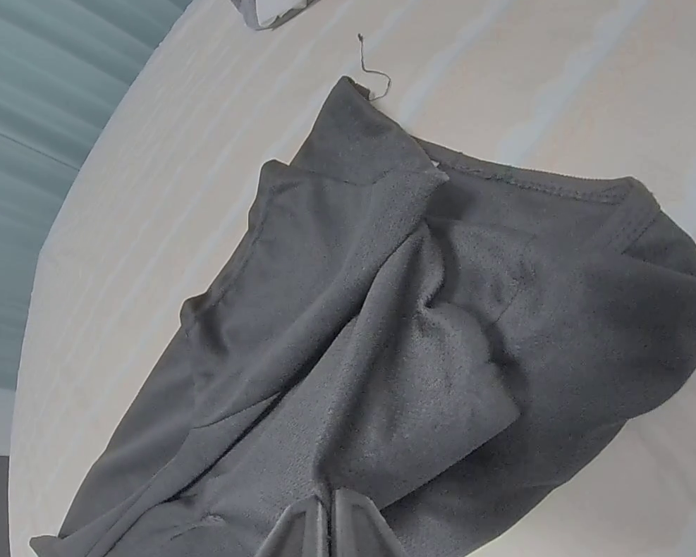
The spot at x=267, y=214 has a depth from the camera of 22.1 cm.
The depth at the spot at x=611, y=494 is 9.0 cm.
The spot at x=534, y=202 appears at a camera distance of 14.0 cm.
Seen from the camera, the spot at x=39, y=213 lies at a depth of 131.8 cm.
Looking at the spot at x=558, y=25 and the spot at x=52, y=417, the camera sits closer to the spot at x=558, y=25.
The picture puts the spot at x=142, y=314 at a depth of 31.9 cm.
